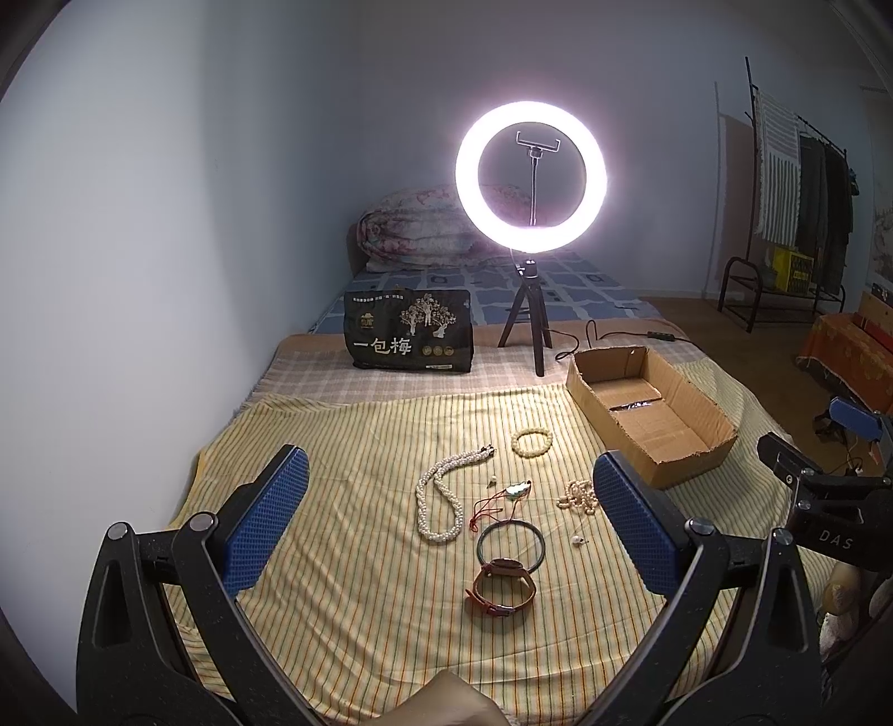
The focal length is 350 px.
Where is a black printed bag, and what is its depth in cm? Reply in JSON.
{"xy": [392, 329], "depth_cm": 61.8}
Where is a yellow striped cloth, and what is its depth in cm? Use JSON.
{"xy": [361, 609], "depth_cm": 25.8}
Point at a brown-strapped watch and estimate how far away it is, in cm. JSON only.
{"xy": [503, 568], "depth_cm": 27.8}
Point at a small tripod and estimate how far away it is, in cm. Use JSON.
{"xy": [531, 291], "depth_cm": 60.0}
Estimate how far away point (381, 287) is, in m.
1.18
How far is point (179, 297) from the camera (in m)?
0.39
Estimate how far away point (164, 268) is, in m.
0.35
